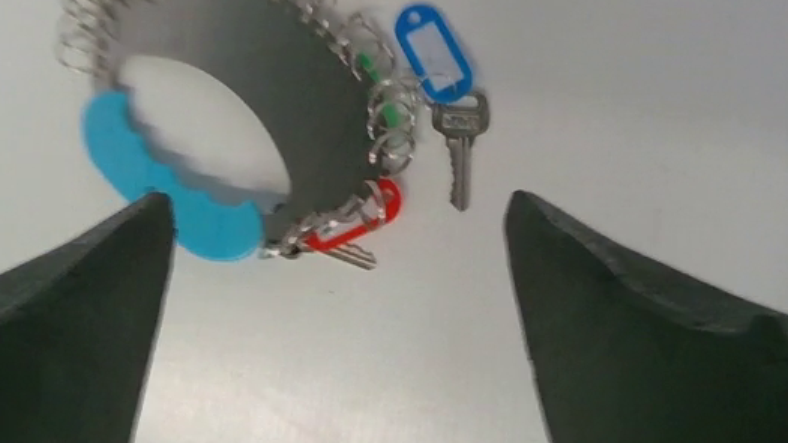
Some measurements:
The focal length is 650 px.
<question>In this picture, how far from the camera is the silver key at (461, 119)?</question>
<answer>The depth is 0.287m.</answer>
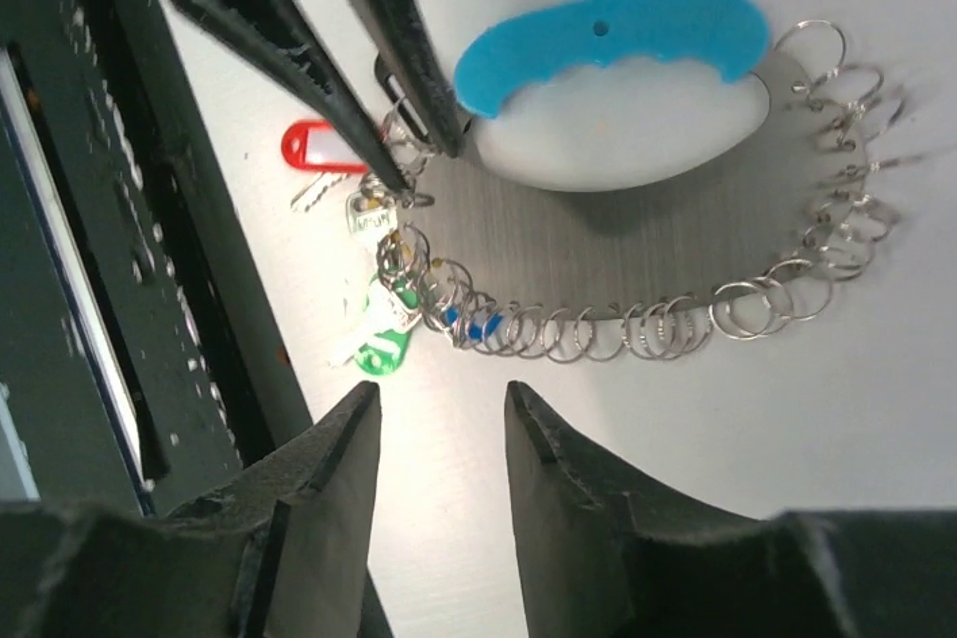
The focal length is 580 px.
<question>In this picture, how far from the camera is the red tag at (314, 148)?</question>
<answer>The depth is 0.257m.</answer>
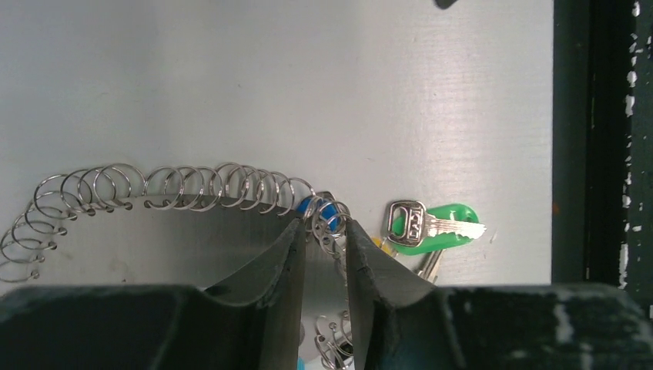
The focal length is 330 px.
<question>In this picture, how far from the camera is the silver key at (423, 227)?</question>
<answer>The depth is 0.180m.</answer>
